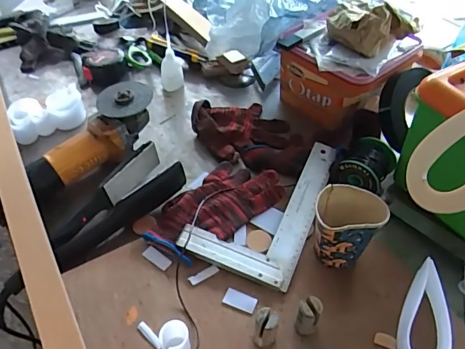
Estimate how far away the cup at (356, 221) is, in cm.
52.4
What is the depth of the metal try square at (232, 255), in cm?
60.8
